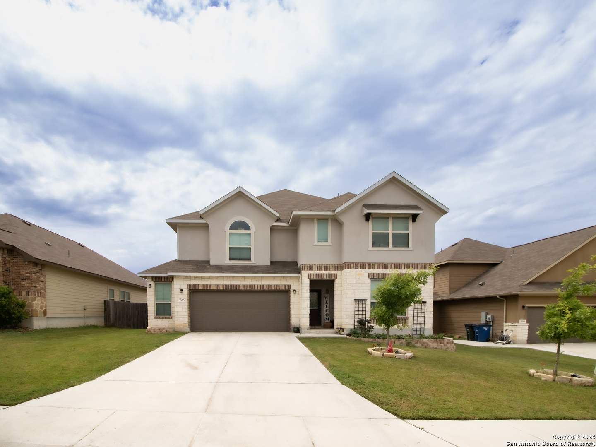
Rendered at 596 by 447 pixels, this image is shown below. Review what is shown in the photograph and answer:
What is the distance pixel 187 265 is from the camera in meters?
17.2

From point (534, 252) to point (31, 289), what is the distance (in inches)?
1057

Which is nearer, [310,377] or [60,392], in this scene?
[60,392]

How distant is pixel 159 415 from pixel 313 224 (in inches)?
469

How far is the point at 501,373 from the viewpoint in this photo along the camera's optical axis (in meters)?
9.54

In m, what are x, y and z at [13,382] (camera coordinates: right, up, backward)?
(-5.98, -3.34, -7.25)

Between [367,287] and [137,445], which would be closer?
[137,445]

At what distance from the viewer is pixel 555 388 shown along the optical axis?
818cm

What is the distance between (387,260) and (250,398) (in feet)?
36.0

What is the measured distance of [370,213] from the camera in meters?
16.2

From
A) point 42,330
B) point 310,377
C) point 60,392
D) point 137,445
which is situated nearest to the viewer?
point 137,445

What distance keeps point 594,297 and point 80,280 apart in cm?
2804

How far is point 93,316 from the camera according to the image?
2100 cm

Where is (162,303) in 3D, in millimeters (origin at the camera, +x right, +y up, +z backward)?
(-6486, -3824, -16531)

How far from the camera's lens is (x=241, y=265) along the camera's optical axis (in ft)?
57.8

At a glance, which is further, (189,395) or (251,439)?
(189,395)

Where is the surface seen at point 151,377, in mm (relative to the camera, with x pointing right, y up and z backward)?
(-3511, -3680, -8242)

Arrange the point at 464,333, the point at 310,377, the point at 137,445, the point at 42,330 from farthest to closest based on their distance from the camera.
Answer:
1. the point at 464,333
2. the point at 42,330
3. the point at 310,377
4. the point at 137,445

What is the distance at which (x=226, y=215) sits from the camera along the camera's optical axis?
17812 millimetres

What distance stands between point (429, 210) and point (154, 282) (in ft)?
45.0

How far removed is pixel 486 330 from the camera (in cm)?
1841

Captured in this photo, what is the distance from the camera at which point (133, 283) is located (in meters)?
26.8

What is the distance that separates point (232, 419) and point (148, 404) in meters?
1.80
